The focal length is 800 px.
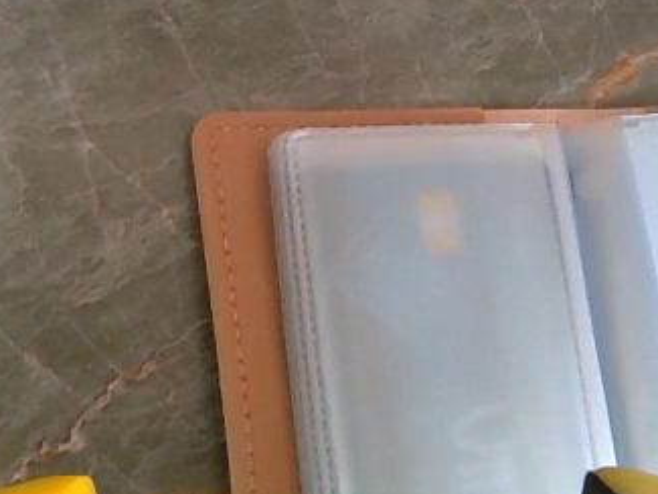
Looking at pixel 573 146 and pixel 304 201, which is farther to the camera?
pixel 573 146

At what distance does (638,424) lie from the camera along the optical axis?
0.154 meters

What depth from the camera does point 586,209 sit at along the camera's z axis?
0.155m

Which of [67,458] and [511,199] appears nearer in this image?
[67,458]

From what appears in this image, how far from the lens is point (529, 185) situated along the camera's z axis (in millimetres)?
151

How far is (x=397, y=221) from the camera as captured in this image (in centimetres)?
13.8

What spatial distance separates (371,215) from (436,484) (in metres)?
0.047

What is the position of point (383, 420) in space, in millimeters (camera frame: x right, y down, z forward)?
(9, 29, 133)

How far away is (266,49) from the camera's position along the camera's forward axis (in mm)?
146

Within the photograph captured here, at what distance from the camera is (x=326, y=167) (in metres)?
0.135

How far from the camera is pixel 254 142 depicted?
13.7cm

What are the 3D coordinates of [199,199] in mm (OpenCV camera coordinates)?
(-22, -8, 134)

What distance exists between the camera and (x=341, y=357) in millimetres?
131

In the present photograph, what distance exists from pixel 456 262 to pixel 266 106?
1.75 inches

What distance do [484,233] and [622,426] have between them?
0.152 ft

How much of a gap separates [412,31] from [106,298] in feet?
0.260

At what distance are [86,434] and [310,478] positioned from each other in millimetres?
36

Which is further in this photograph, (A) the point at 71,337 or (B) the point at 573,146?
(B) the point at 573,146

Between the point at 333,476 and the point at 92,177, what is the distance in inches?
2.47

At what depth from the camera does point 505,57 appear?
0.166m

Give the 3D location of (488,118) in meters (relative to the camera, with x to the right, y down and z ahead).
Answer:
(0.032, -0.026, 0.160)
